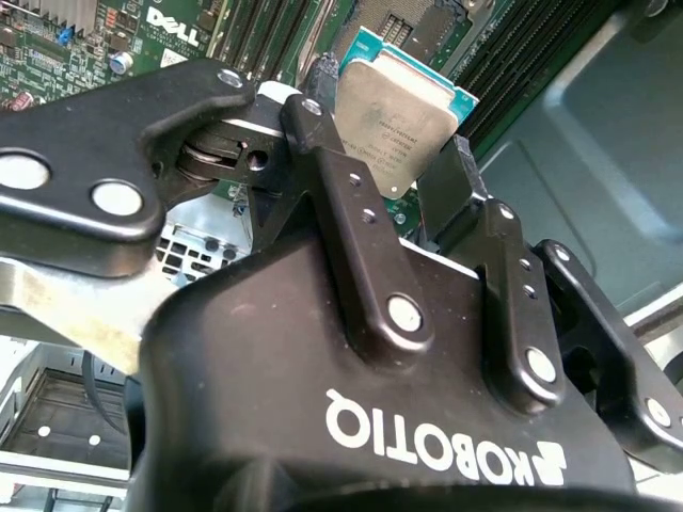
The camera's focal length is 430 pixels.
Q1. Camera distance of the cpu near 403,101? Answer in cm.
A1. Approximately 12.5 centimeters

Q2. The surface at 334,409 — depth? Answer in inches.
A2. Approximately 2.1 inches

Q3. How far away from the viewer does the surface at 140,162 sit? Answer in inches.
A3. Approximately 2.6 inches

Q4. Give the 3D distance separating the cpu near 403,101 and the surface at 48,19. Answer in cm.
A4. Approximately 20.0 centimeters

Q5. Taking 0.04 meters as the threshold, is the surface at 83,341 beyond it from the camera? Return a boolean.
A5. True

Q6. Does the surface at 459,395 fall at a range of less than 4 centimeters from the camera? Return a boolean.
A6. False

